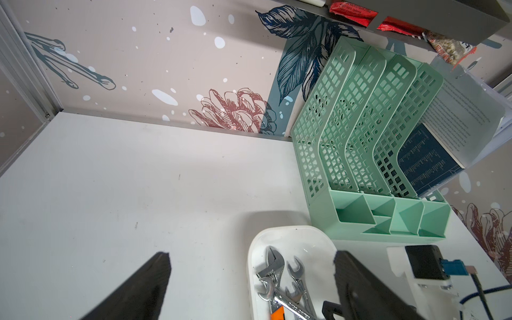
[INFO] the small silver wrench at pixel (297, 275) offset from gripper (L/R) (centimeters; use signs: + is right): 8.4
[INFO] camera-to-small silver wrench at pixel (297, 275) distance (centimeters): 33.6
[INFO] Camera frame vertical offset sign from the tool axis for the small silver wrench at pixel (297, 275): down
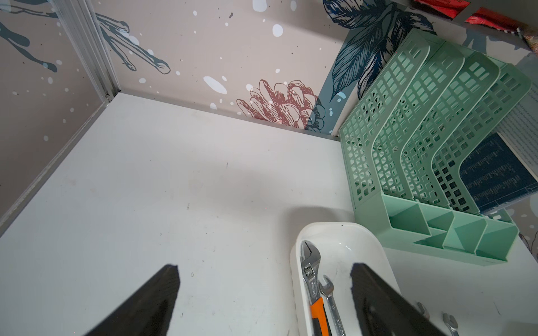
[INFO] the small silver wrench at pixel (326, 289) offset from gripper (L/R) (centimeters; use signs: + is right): 10.6
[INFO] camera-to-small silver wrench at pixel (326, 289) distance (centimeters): 33.0
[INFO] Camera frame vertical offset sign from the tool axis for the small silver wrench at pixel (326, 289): down
